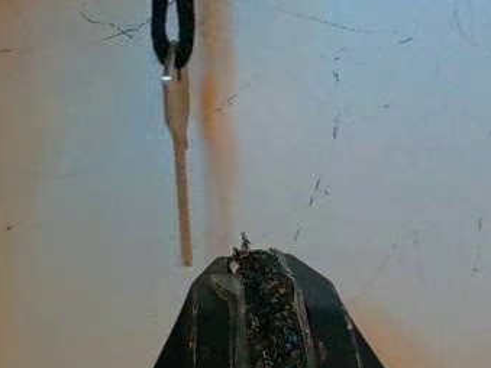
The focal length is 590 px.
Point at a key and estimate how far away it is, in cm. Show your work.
Location: (174, 78)
Endpoints: (172, 44), (187, 265)
Span in the image = sqrt((187 - 172)^2 + (265 - 44)^2) = 222 px
True span: about 5.0 cm
Depth = focal length * true span / span in the image = 590 * 5.0 / 222 = 13.3 cm
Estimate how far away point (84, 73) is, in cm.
13.8
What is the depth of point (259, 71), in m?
0.123
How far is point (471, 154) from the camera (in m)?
0.111
